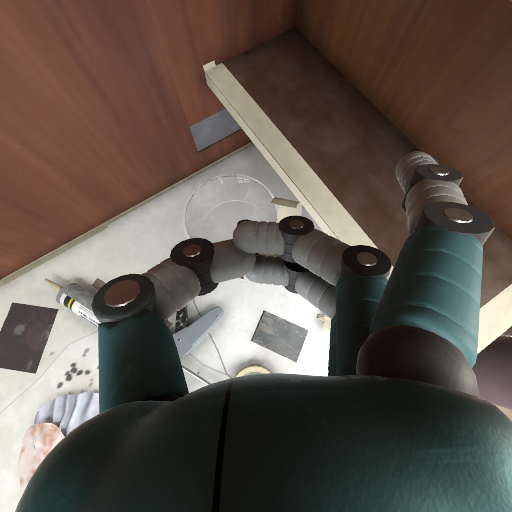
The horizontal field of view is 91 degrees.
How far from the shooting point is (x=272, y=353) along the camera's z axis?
21.90 inches

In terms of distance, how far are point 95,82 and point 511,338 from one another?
124.3cm

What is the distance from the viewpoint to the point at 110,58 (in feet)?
1.217

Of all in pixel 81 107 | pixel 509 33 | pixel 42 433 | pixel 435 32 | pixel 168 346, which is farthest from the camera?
pixel 42 433

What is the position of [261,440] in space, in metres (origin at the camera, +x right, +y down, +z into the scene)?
(0.001, 0.021, 0.029)

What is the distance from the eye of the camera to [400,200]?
0.385 metres

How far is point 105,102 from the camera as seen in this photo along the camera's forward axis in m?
0.416

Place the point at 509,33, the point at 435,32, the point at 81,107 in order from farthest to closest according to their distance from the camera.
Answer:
the point at 81,107
the point at 435,32
the point at 509,33

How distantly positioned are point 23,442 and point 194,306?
0.428 m

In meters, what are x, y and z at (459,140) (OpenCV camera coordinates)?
(0.284, -0.161, 0.352)

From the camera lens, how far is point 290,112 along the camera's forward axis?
436 mm

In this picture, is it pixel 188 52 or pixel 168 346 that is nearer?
pixel 168 346

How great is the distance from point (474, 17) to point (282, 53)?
0.991ft

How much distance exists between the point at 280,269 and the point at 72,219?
63.4 cm

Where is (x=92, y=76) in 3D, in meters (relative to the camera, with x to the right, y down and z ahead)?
(-0.244, -0.268, 0.377)

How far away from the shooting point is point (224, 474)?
0.087ft

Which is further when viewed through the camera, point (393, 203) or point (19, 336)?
point (19, 336)

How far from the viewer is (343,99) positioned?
0.442 m

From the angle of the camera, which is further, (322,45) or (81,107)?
(322,45)

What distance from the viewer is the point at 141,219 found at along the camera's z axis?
65.3 cm

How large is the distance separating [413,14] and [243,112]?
257mm

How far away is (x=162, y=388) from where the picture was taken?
0.072 meters

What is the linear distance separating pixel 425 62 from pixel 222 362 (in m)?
0.615
